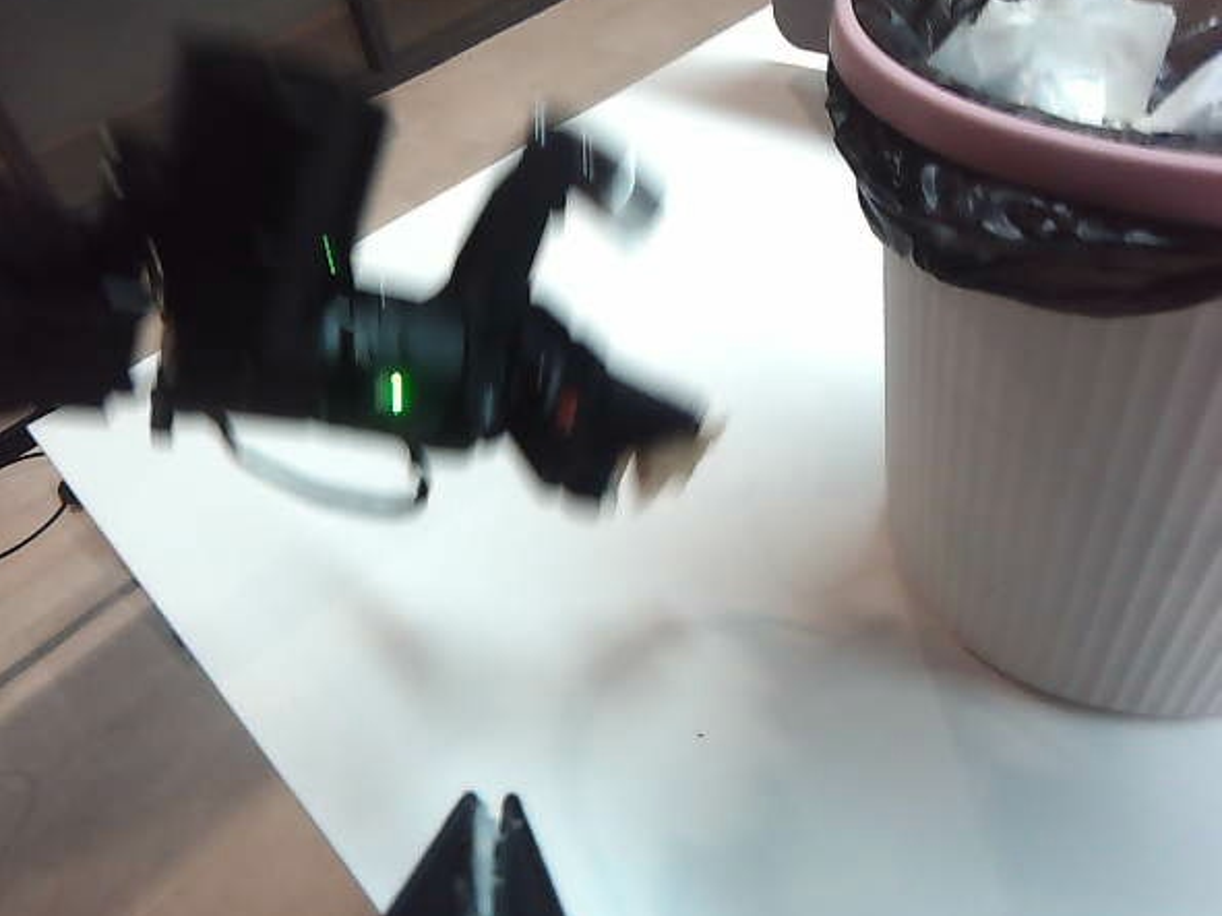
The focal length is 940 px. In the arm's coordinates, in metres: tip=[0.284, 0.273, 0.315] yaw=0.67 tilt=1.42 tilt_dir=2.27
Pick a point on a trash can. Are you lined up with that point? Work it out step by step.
Trash can: pixel (1053, 273)
Spot straight below the gripper: below the picture
Gap right in the picture ~ 0.116 m
Gap up in the picture ~ 0.158 m
Picture right, in the arm's axes = (cos(yaw), sin(yaw)) = (cos(0.67), sin(0.67)) = (0.784, 0.621)
Picture up, in the arm's axes = (-sin(yaw), cos(yaw)) = (-0.621, 0.784)
Move = gap right * picture right + gap up * picture up = 0.116 * (0.784, 0.621) + 0.158 * (-0.621, 0.784) = (-0.007, 0.196) m
New position = tip + move = (0.284, 0.273) + (-0.007, 0.196) = (0.277, 0.469) m
Length of the move = sqrt((-0.007)**2 + 0.196**2) = 0.196 m
Lined up (within 0.02 m)? 0.196 >= 0.02, so no
